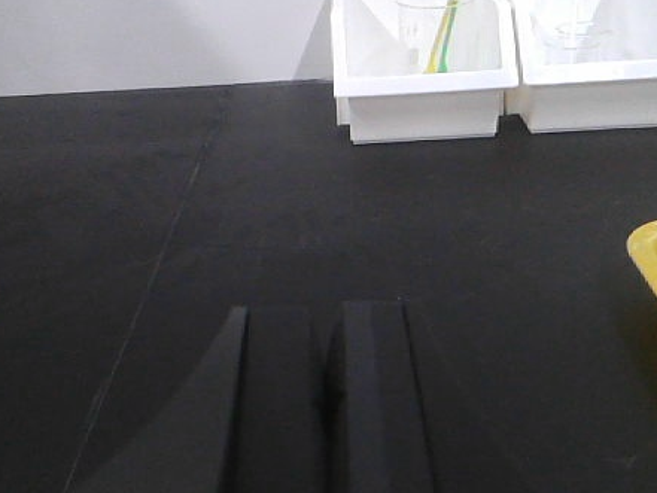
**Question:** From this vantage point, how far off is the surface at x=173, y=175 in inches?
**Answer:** 24.5

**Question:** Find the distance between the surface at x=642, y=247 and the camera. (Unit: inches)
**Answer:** 16.5

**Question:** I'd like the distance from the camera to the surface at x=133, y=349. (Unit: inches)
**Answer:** 16.5

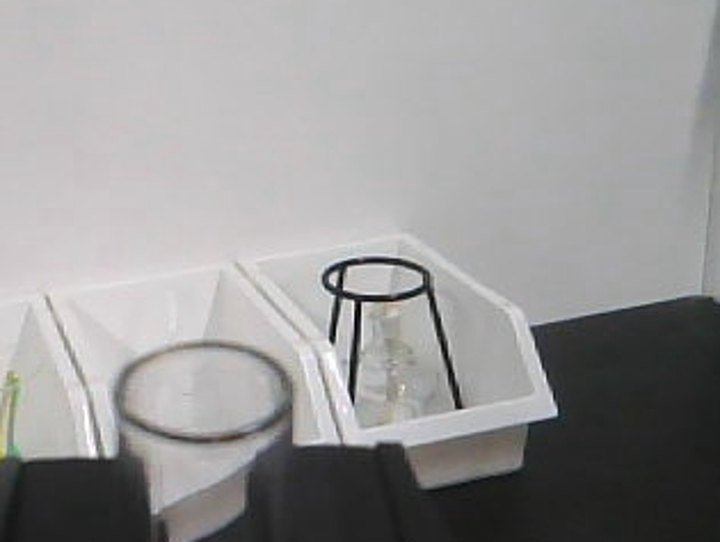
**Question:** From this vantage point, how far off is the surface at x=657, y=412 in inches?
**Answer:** 36.2

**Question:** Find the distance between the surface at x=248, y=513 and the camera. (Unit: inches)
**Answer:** 4.1

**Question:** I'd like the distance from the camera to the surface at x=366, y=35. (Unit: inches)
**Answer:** 35.6

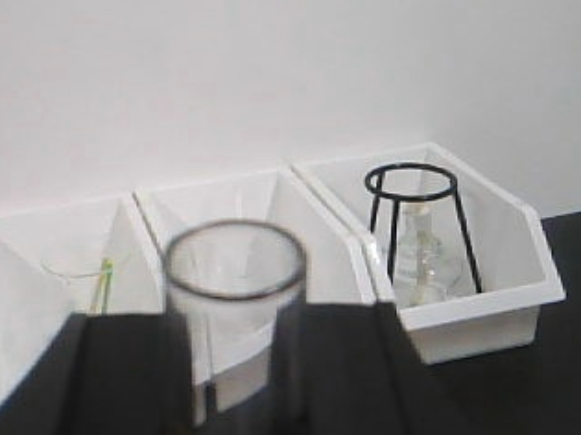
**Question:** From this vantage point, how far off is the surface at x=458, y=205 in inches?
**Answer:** 32.5

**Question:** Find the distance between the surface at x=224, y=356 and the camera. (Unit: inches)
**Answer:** 4.3

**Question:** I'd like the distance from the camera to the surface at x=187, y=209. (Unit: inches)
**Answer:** 34.2

